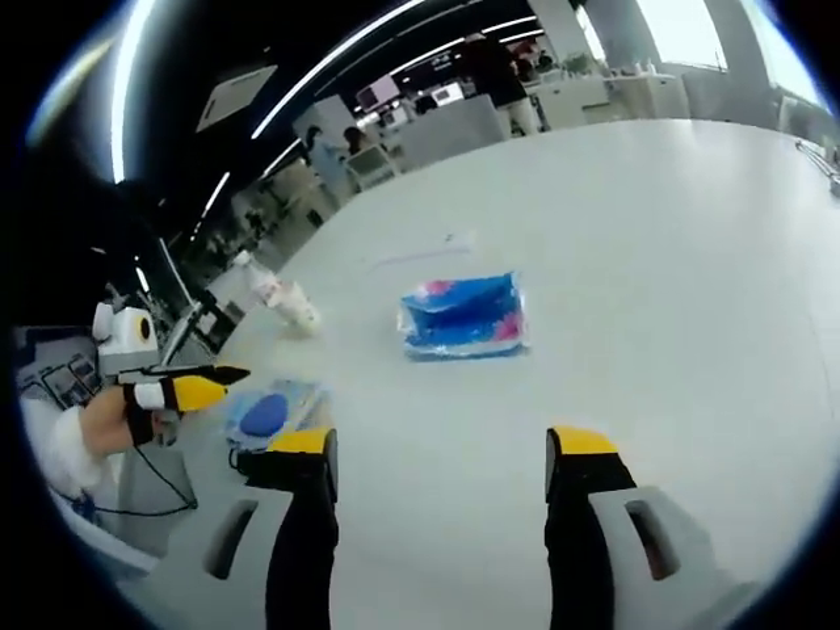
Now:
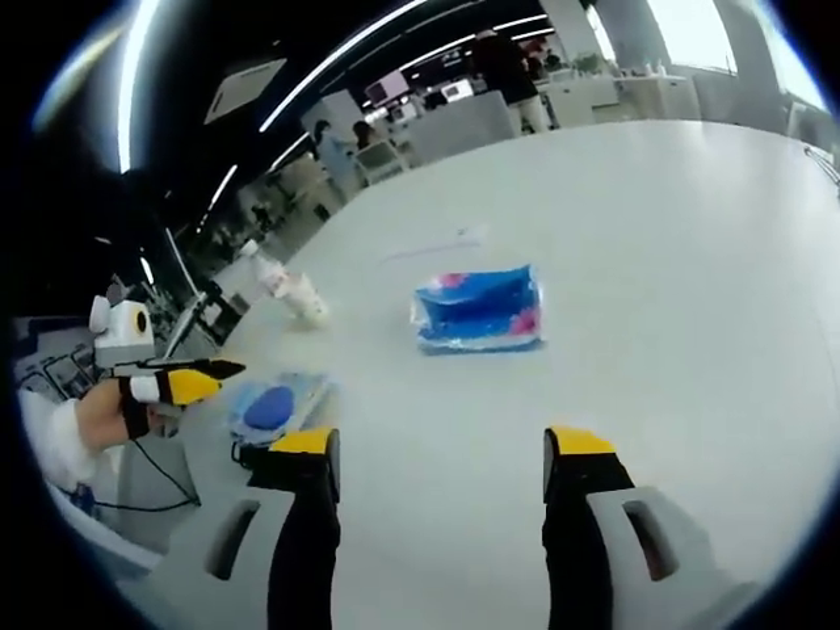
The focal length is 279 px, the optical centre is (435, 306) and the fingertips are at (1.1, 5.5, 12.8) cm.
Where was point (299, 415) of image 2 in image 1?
[292, 421]
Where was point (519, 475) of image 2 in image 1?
[508, 479]
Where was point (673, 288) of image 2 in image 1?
[661, 289]
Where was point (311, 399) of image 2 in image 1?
[304, 407]
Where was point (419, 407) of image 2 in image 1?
[407, 412]
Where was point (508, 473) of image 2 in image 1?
[499, 476]
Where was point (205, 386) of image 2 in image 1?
[210, 392]
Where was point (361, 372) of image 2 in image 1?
[353, 378]
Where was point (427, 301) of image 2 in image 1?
[413, 308]
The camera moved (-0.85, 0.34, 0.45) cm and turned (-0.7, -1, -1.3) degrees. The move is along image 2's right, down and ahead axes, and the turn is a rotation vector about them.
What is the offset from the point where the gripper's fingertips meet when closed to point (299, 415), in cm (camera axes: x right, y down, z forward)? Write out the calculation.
Match in image 1: (292, 421)
Lens distortion: too large to triangulate
Depth: about 26.6 cm
Right of the camera: about -15.2 cm
Down from the camera: about 12.1 cm
From the fingertips = (right, down, depth) - fingertips = (-15.2, 12.1, 26.6) - (1.1, 5.5, 12.8) = (-16.3, 6.6, 13.8) cm
Between the fingers? no
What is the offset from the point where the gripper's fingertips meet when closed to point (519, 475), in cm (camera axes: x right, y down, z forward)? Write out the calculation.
Match in image 1: (508, 479)
Lens distortion: too large to triangulate
Depth: about 16.2 cm
Right of the camera: about 5.8 cm
Down from the camera: about 11.8 cm
From the fingertips = (right, down, depth) - fingertips = (5.8, 11.8, 16.2) - (1.1, 5.5, 12.8) = (4.7, 6.3, 3.4) cm
Between the fingers? no
